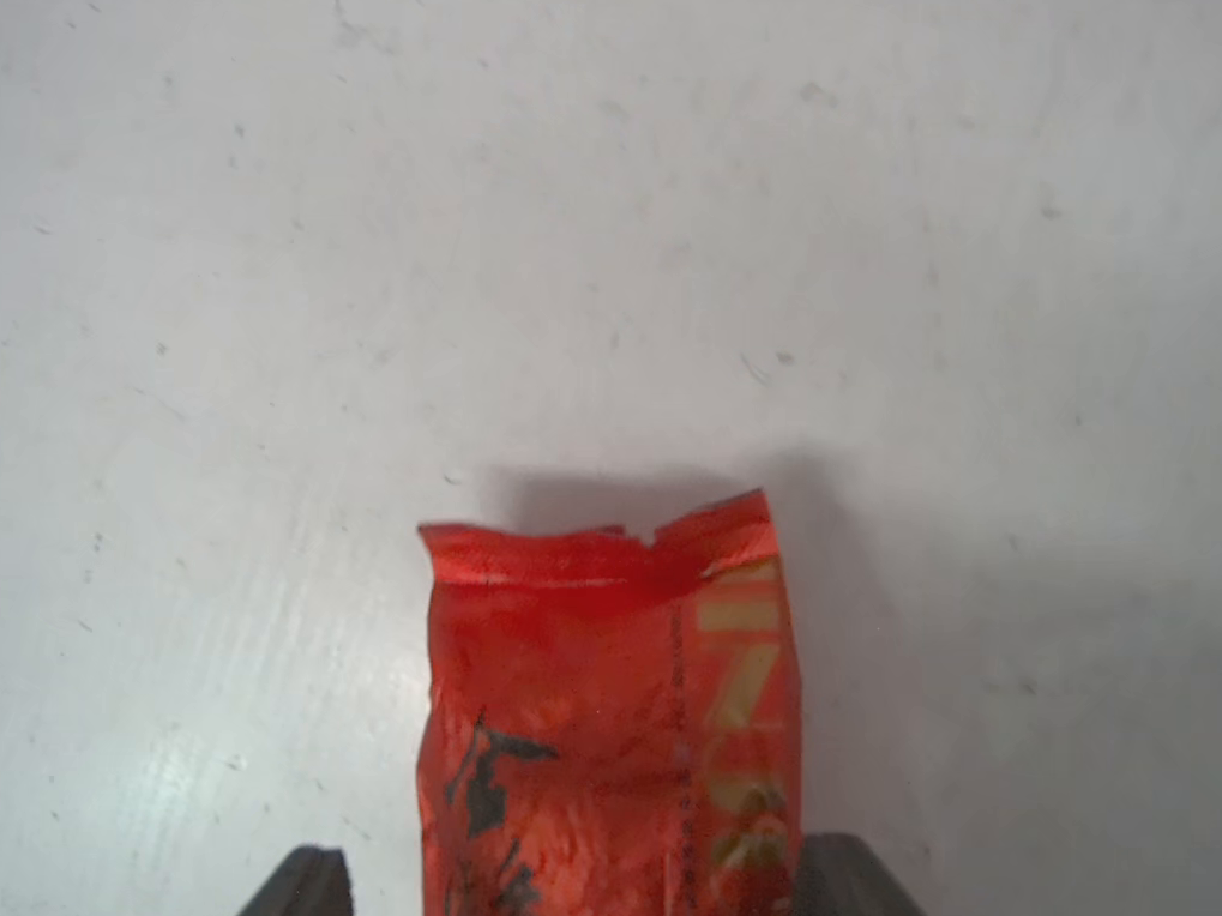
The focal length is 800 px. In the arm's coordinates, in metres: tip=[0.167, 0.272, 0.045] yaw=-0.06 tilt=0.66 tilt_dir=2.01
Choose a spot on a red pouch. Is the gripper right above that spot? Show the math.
Red pouch: pixel (609, 745)
Where the gripper would land: (539, 835)
Error right in the picture ≈ 0.008 m
Error up in the picture ≈ 0.012 m
Picture right, in the arm's axes = (cos(yaw), sin(yaw)) = (cos(-0.06), sin(-0.06)) = (0.998, -0.060)
Picture up, in the arm's axes = (-sin(yaw), cos(yaw)) = (0.060, 0.998)
Move = error right × picture right + error up × picture up = 0.008 × (0.998, -0.060) + 0.012 × (0.060, 0.998) = (0.009, 0.011) m
Target = tip + move = (0.167, 0.272) + (0.009, 0.011) = (0.176, 0.283) m
Distance to move = √(0.009² + 0.011²) = 0.014 m
Lined up (within 0.02 m)? 0.014 < 0.02, so yes
